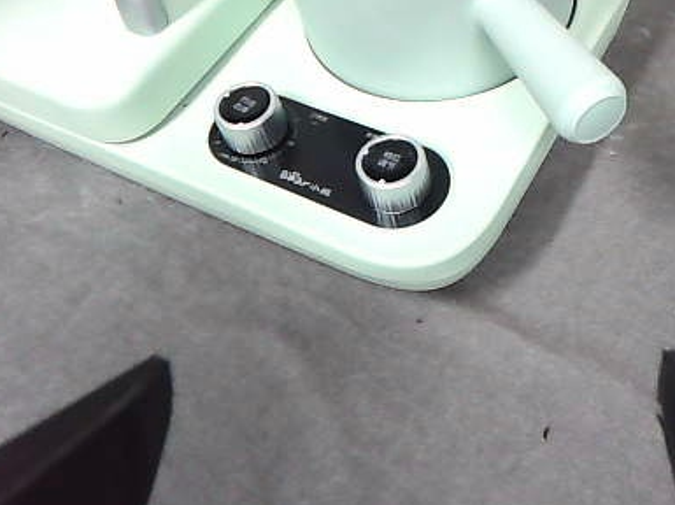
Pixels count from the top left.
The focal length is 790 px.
If the flat griddle were moved across to the opposite side of the gripper, which way would it go in the image, right or left?
=> right
For 'the gripper does not have the flat griddle on its ___ side' to be accurate in the camera view, which word goes in the blank, left or right?
=> right
